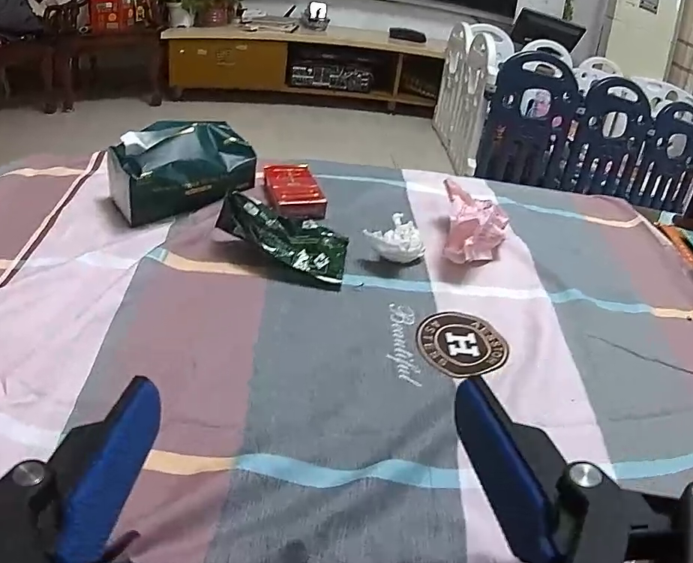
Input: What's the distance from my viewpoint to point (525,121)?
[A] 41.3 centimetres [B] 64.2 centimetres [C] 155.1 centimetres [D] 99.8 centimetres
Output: C
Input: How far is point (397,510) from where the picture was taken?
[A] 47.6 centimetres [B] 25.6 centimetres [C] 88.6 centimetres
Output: B
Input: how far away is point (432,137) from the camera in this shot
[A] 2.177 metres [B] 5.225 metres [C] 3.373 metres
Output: A
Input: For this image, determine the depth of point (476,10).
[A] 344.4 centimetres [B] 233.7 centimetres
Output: B
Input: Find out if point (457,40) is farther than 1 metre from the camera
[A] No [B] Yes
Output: B
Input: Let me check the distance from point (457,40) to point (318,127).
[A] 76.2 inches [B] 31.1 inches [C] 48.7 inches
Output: B
